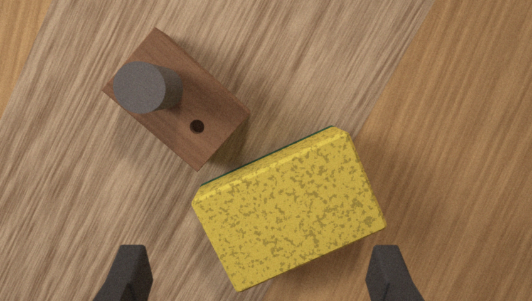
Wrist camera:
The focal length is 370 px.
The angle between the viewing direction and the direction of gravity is 10 deg.
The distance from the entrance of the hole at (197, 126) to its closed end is 0.8 cm.
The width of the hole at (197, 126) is 0.9 cm.
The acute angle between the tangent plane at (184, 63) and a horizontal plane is 0 deg.
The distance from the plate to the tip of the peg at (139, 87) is 4.3 cm.
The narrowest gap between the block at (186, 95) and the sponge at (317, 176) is 1.3 cm.
